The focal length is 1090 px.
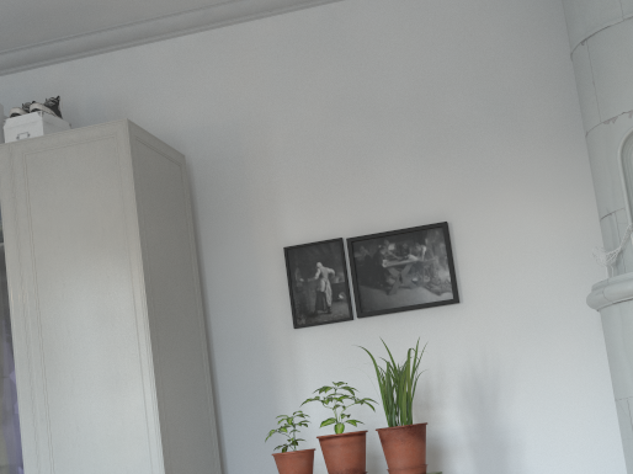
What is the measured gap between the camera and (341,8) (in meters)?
4.65

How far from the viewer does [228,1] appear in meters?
4.67

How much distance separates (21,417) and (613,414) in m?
2.21

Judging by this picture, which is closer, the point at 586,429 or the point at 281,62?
the point at 586,429

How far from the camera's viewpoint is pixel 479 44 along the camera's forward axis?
4.49 metres

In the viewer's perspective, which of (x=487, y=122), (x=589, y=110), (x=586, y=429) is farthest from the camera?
(x=487, y=122)

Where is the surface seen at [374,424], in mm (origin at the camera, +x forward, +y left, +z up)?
(4356, -234, -751)

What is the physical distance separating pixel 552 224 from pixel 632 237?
708 millimetres

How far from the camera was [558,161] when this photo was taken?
4.35m

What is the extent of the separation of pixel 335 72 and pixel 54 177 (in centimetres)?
129

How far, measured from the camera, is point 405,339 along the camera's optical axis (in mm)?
4380

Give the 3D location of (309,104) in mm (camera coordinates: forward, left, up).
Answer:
(4622, 29, 559)

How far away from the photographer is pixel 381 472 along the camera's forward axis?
432 centimetres

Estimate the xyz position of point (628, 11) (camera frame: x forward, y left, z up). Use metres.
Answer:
(3.67, -1.03, 0.74)

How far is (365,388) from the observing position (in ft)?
14.4

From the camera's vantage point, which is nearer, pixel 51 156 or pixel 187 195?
pixel 51 156

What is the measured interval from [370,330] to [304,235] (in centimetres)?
48

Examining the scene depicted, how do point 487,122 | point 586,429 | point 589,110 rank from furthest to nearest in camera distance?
point 487,122 > point 586,429 > point 589,110

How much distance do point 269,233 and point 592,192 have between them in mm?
1318

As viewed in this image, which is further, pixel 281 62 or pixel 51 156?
pixel 281 62

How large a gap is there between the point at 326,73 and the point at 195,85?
0.59m

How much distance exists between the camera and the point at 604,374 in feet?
13.7

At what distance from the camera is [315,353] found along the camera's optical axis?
4454 mm
